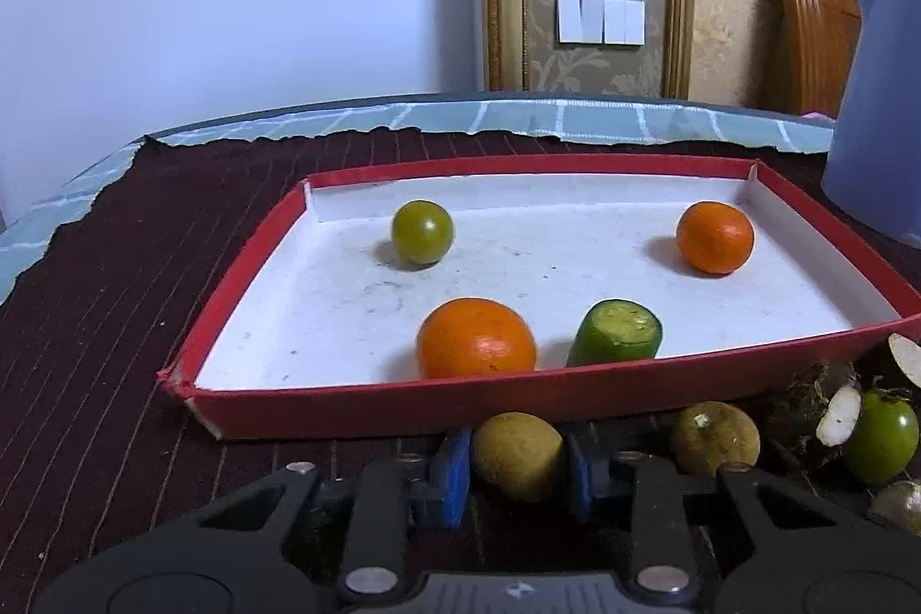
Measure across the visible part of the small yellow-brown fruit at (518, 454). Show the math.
Actual size ≈ 2.6 cm
Opposite edges: (517, 502), (520, 413)
Size in pixels = √((520 - 517)² + (502 - 413)²) = 89 px
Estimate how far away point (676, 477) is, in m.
0.09
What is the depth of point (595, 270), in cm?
25.3
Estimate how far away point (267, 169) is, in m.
0.40
